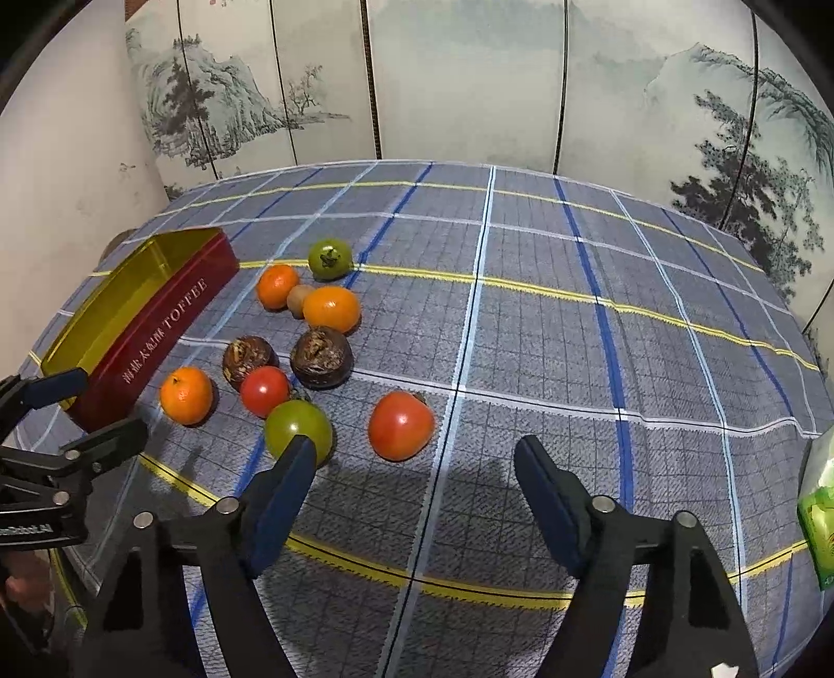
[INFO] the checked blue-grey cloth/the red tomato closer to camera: red tomato
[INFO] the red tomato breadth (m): 0.035
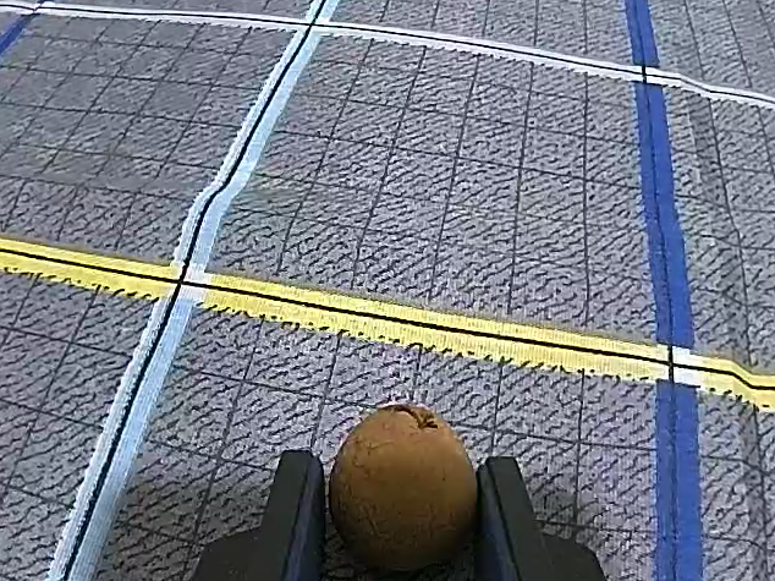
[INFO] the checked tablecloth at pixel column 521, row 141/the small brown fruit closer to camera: small brown fruit
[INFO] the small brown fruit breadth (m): 0.022
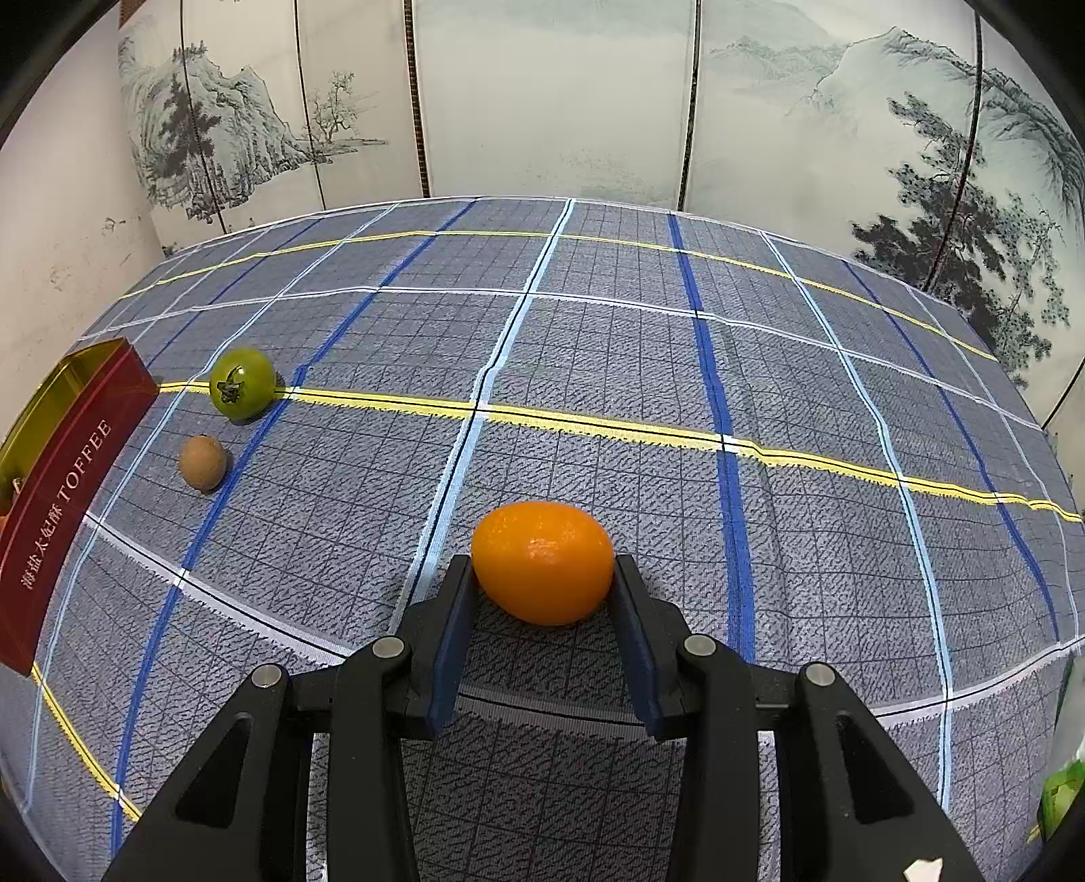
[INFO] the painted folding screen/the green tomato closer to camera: green tomato
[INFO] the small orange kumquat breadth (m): 0.037
